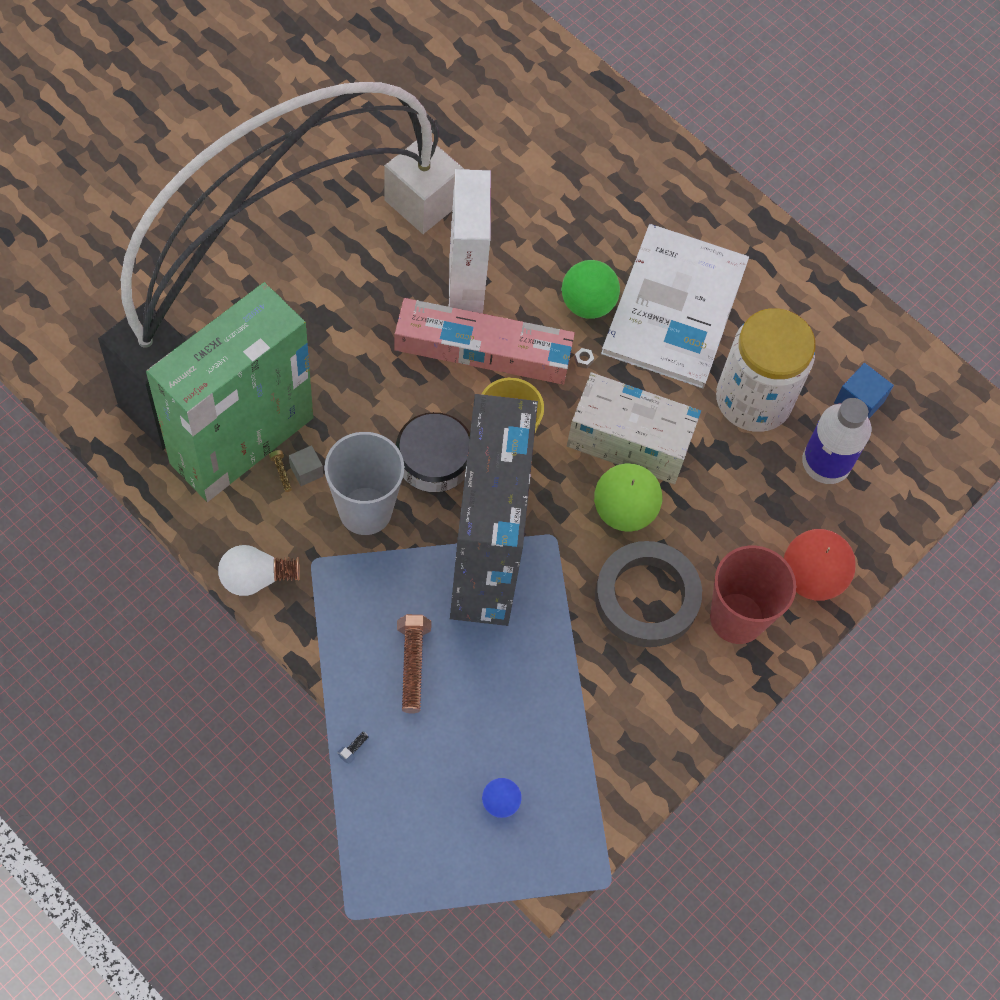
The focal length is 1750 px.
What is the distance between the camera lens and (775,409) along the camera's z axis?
192.7 cm

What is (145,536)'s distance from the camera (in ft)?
9.013

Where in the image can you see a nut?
[586, 354]

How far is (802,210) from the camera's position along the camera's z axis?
3075 millimetres

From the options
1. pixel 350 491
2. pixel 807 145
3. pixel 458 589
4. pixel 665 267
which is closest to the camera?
pixel 458 589

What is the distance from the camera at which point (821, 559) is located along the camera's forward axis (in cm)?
184.5

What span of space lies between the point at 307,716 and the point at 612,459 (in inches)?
35.13

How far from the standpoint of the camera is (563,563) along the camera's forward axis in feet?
6.236

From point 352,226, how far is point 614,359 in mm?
348

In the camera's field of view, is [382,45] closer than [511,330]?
No

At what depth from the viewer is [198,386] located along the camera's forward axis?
1722 millimetres

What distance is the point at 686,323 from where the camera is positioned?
79.45 inches

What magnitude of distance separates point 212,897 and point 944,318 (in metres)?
1.546

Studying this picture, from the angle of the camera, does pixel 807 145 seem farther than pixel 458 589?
Yes

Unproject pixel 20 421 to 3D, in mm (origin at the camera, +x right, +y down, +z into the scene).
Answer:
(-771, -126, 2816)

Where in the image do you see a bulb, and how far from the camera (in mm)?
[253,570], 1824 mm

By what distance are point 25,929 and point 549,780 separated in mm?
1052

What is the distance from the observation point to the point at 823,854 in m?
2.604

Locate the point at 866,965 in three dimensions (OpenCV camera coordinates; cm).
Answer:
(53.1, 67.5, 254.1)
